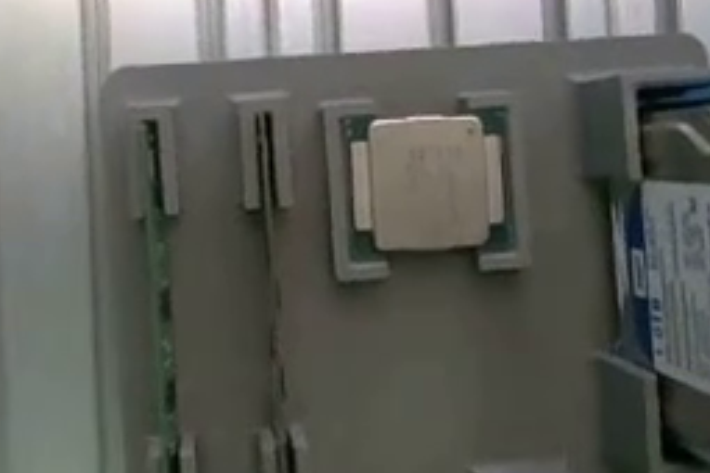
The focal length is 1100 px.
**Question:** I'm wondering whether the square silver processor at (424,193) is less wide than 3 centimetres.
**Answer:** no

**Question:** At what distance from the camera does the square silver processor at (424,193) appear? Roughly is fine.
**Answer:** 36 centimetres from the camera.

